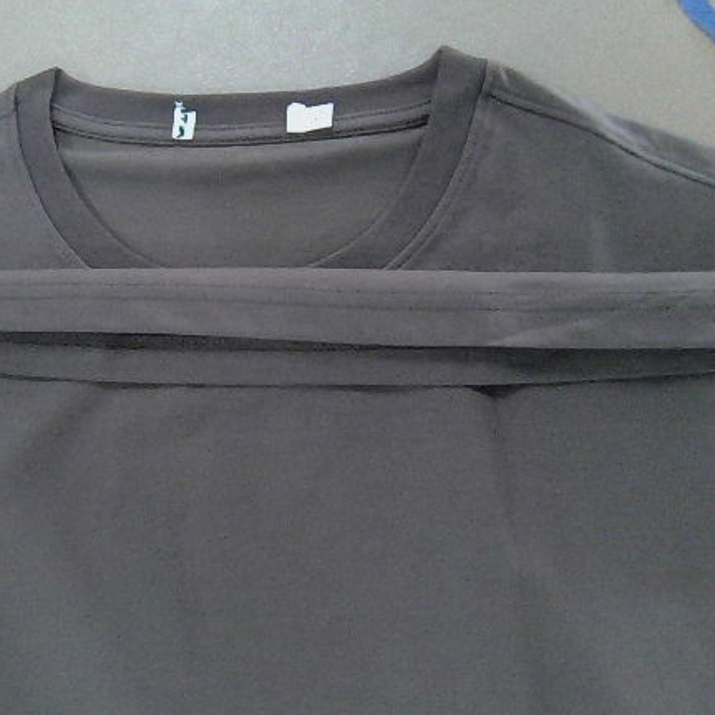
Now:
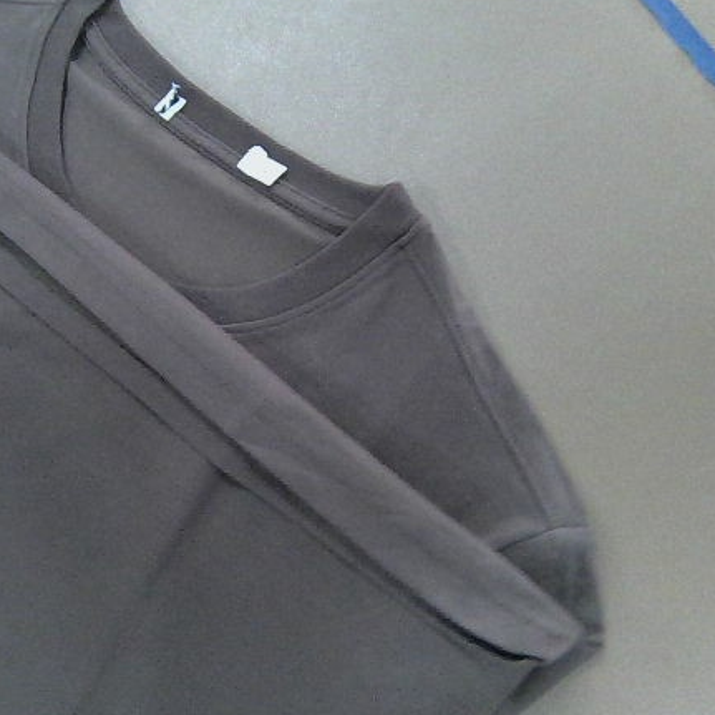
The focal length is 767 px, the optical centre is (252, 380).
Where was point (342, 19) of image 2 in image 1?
out of view
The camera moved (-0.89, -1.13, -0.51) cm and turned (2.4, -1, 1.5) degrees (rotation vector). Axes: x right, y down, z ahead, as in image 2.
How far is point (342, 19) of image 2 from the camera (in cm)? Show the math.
Match in image 1: out of view, so can't triangulate
Depth by eye: about 34.3 cm
